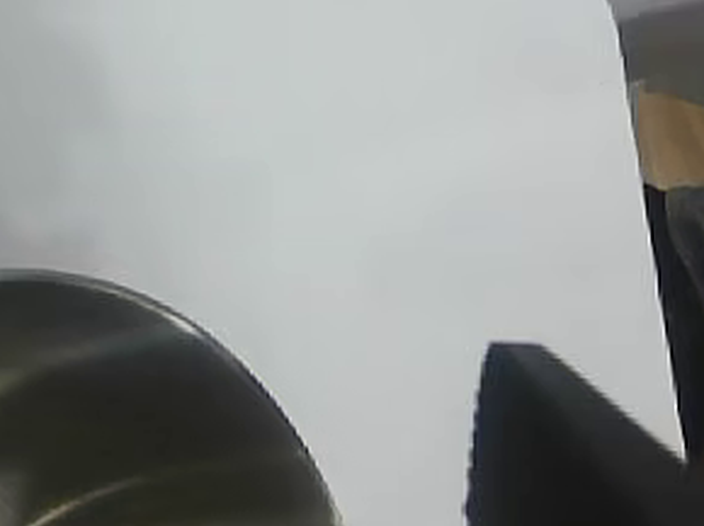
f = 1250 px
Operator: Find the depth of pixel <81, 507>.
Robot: About 34.7 centimeters from the camera.
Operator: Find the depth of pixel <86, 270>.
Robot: About 40.4 centimeters from the camera.
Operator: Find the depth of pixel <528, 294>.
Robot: About 62.9 centimeters from the camera.
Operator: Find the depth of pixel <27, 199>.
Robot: About 38.7 centimeters from the camera.
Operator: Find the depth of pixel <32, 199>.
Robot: About 38.9 centimeters from the camera.
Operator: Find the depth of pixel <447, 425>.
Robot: About 56.5 centimeters from the camera.
